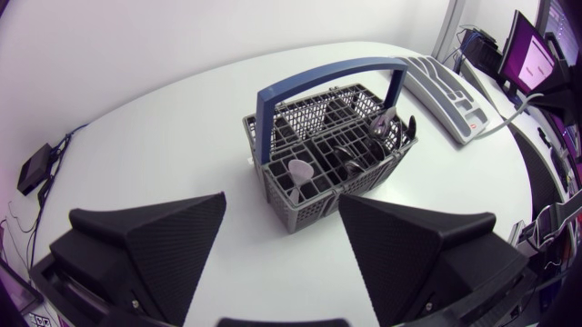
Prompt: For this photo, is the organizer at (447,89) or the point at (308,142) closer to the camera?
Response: point at (308,142)

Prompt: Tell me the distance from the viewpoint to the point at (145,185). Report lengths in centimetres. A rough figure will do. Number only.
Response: 34

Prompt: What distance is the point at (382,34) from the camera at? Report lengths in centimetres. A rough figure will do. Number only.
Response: 79

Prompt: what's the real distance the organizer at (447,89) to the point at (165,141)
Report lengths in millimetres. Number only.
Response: 885

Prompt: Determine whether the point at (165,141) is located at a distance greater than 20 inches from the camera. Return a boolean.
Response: False

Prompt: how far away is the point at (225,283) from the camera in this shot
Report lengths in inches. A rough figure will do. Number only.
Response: 10

